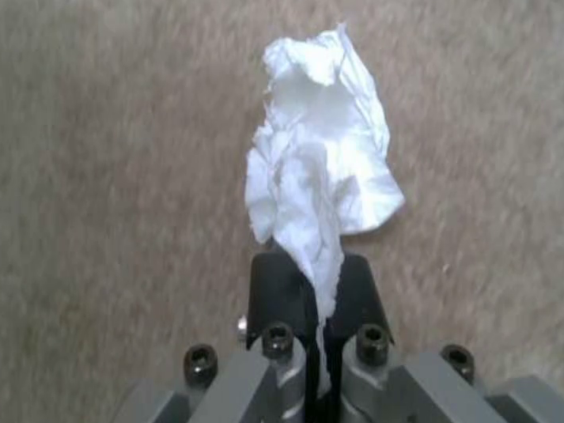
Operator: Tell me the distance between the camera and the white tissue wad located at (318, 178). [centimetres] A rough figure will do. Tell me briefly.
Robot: Depth: 12 centimetres.
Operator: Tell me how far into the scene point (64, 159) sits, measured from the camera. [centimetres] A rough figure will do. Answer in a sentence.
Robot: Point (64, 159) sits about 14 centimetres away.
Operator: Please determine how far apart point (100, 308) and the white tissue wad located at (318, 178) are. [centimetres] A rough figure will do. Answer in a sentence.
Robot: I'd say 8 centimetres.
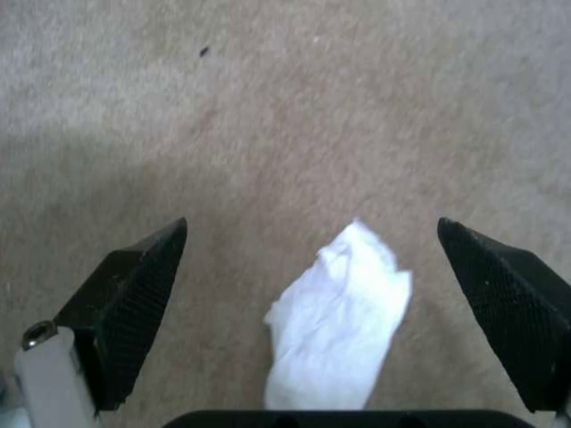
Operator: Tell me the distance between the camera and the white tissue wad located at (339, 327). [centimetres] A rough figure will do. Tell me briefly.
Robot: Depth: 16 centimetres.
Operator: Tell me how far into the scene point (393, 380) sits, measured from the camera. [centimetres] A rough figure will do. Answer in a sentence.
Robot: Point (393, 380) sits about 17 centimetres away.
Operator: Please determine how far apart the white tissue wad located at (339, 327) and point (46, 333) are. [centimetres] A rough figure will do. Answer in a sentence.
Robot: I'd say 13 centimetres.
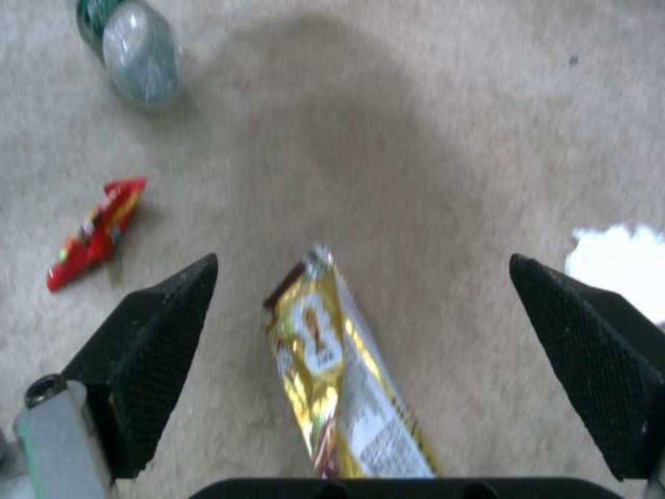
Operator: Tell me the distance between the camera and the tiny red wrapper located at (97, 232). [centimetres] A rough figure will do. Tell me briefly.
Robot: Depth: 24 centimetres.
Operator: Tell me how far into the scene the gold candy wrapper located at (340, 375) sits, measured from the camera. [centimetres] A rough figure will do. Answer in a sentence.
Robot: The gold candy wrapper located at (340, 375) sits about 18 centimetres away.
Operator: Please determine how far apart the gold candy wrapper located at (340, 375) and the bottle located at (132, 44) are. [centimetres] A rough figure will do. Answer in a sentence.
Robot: I'd say 26 centimetres.
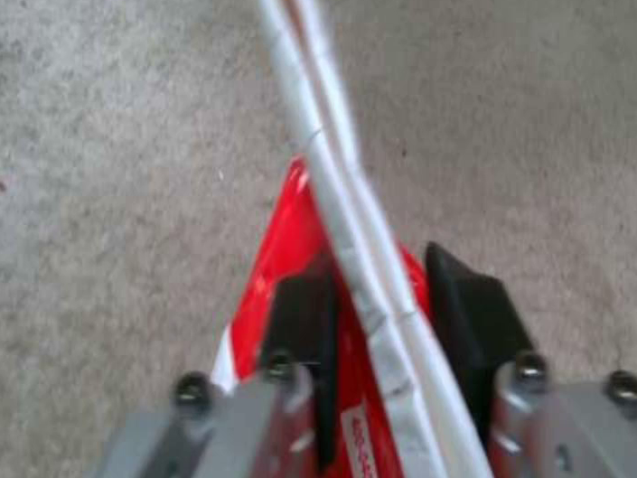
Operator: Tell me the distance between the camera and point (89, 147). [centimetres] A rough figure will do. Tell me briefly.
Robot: Depth: 20 centimetres.
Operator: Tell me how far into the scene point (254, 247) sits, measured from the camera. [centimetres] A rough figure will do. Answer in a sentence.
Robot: Point (254, 247) sits about 19 centimetres away.
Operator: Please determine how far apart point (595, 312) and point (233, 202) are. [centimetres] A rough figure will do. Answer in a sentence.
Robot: I'd say 15 centimetres.
